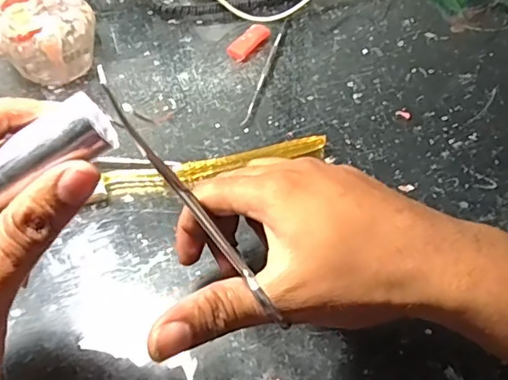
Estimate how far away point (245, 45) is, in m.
0.462
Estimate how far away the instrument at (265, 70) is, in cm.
45.2
